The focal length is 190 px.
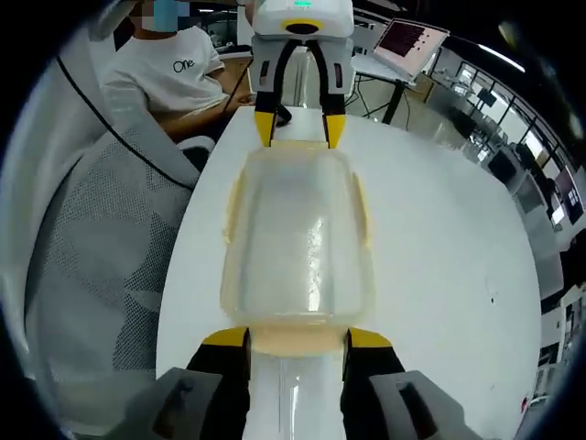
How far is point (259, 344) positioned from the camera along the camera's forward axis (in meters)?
0.109

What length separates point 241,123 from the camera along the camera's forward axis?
37.8 centimetres

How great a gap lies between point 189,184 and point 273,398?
1.112ft

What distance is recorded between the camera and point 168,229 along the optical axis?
25.6 cm

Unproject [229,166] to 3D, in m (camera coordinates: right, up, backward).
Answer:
(-0.112, 0.119, -0.308)

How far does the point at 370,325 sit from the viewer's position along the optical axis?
0.207 meters

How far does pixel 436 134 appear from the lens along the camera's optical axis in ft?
7.346

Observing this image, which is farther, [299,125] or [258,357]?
[299,125]

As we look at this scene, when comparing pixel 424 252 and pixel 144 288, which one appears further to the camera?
pixel 424 252

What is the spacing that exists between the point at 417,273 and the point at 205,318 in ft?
0.969

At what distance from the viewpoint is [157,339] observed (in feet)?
0.565

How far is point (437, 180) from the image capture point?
0.357m

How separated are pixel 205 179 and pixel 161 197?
0.081 metres

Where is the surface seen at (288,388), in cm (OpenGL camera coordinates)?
(-0.6, -17.2, -16.7)

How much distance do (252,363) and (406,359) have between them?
0.199 metres

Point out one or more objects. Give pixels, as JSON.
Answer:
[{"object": "seated person", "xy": [169, 73]}]

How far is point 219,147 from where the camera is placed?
0.333 metres

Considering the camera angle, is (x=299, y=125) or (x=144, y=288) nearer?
(x=144, y=288)
